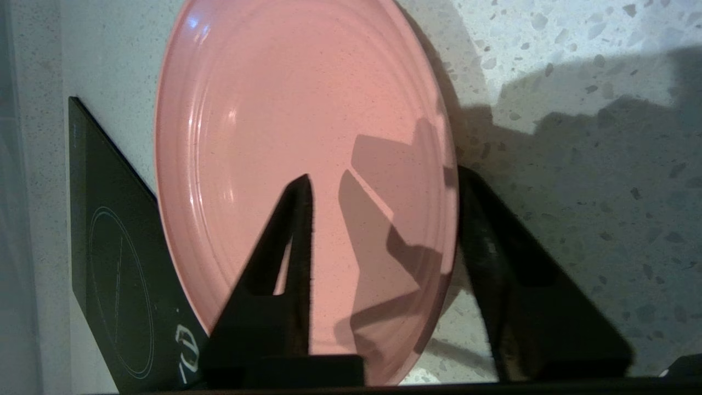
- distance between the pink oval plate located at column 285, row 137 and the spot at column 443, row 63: 9.1 centimetres
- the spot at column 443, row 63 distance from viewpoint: 12.7 centimetres
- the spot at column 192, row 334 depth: 29.5 centimetres
